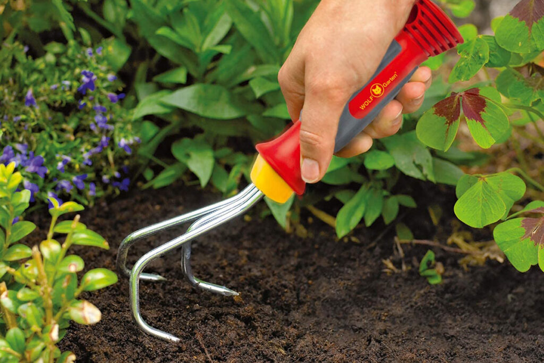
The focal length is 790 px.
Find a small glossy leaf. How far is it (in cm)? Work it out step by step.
Position in the image: (205, 101)
Endpoints: (162, 97), (244, 111)
Apparent span = √((244 - 162)² + (111 - 97)²) = 83 px
Actual span ≈ 7.3 cm
Depth = focal length · actual span / apparent span = 790 · 7.3 / 83 = 69.5 cm
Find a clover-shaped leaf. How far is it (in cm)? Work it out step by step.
Position in the image: (473, 113)
Endpoints: (415, 129), (502, 111)
Apparent span = √((502 - 415)² + (129 - 111)²) = 89 px
Actual span ≈ 6.3 cm
Depth = focal length · actual span / apparent span = 790 · 6.3 / 89 = 55.9 cm
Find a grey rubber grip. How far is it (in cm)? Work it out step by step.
Position in the image: (359, 124)
Endpoints: (334, 151), (401, 47)
Apparent span = √((401 - 334)² + (151 - 47)²) = 124 px
Actual span ≈ 8.4 cm
Depth = focal length · actual span / apparent span = 790 · 8.4 / 124 = 53.5 cm
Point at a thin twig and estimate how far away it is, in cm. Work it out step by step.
Position in the image: (439, 246)
Endpoints: (399, 241), (478, 253)
Apparent span = √((478 - 399)² + (253 - 241)²) = 80 px
Actual span ≈ 6.8 cm
Depth = focal length · actual span / apparent span = 790 · 6.8 / 80 = 67.2 cm
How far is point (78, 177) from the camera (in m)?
0.672
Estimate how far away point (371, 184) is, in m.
0.690
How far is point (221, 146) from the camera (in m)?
0.751
